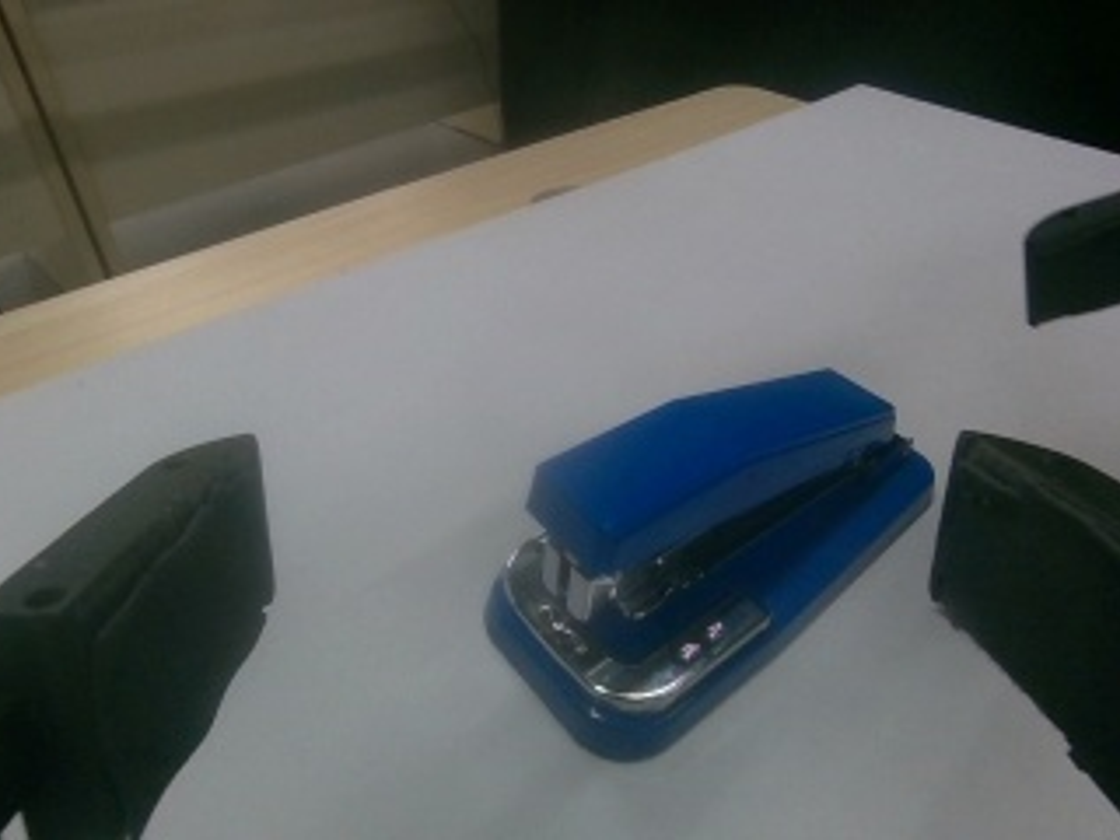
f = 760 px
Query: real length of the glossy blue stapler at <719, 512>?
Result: 11.7 centimetres
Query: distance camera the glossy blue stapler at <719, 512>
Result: 16.4 centimetres
